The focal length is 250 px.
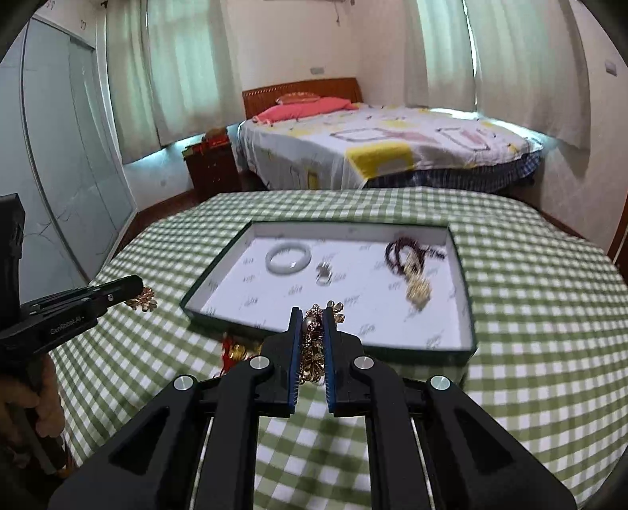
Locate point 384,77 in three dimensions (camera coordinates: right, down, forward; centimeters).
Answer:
(74.6, -187.4, 202.3)

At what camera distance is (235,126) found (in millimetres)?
2167

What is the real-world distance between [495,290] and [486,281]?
20 mm

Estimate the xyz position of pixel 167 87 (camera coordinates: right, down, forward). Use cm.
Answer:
(-140.9, -161.7, 163.8)

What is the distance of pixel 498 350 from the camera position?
192mm

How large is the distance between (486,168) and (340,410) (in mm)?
1113

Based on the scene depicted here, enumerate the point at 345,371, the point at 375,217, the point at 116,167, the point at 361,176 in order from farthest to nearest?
1. the point at 116,167
2. the point at 361,176
3. the point at 375,217
4. the point at 345,371

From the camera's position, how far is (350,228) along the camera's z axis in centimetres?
37.9

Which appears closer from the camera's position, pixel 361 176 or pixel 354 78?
pixel 361 176

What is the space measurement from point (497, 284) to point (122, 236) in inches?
94.23

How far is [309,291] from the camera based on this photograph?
31.2 centimetres

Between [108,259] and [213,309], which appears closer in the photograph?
[213,309]

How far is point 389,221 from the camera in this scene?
41.0 centimetres

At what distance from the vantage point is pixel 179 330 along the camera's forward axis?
282mm

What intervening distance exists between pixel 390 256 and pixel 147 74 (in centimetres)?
268.3

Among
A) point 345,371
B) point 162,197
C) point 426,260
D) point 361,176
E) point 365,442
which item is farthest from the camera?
point 162,197

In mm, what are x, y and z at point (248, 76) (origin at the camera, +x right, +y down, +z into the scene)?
(-681, -1871, 2016)

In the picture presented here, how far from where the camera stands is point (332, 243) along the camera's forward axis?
0.39 metres

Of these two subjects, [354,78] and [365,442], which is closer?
[365,442]

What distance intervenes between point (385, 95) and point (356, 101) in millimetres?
456

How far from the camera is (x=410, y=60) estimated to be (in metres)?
1.51

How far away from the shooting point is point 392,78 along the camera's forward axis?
1.93m

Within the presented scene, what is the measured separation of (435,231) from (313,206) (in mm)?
267
